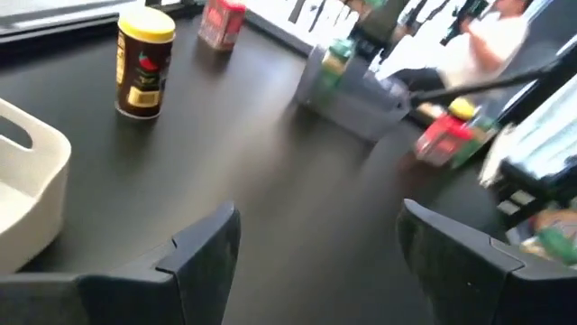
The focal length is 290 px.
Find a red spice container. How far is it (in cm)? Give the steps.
Location: (223, 16)
Edges: (202, 18), (240, 28)
Apparent span = sqrt((240 - 202)**2 + (28 - 18)**2) = 39 px
Physical span ~ 8.1 cm
Distance = focal length * physical span / apparent span = 290 * 8.1 / 39 = 60.2 cm
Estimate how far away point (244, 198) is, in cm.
37.2
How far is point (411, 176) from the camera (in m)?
0.604
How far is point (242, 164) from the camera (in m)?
0.415
